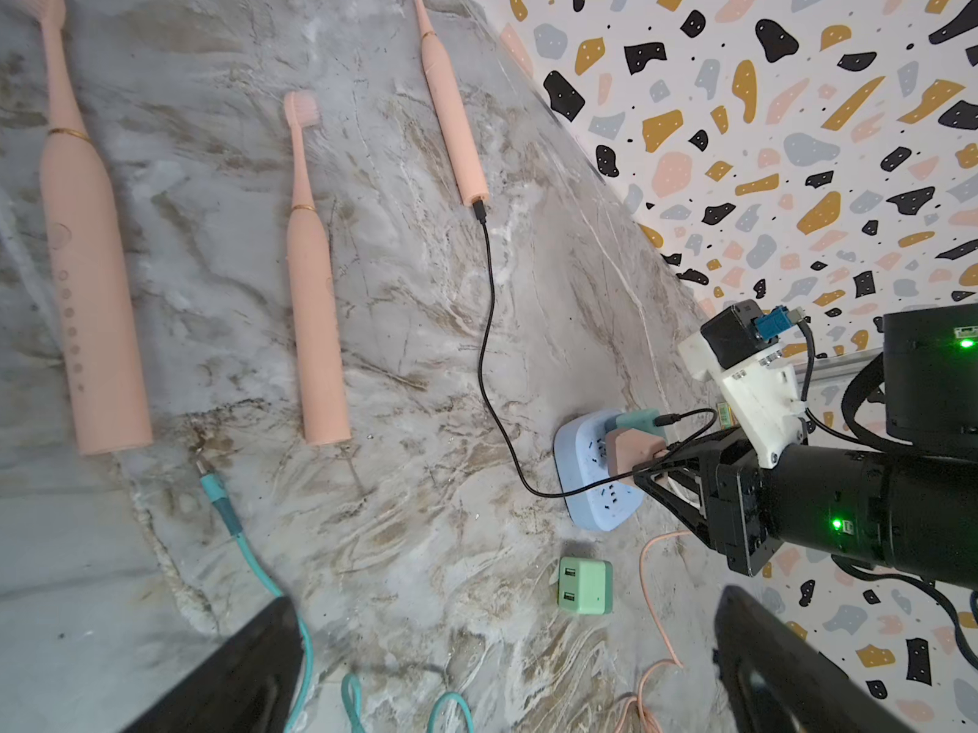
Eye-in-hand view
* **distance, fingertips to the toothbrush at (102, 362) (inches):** 7.8
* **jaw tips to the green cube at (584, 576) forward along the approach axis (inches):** 7.0
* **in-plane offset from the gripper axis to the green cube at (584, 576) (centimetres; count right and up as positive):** (7.0, -20.6)
